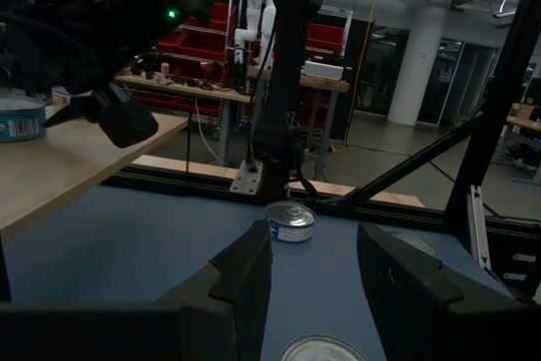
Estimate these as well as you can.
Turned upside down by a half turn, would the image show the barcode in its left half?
no

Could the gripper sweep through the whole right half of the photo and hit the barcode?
no

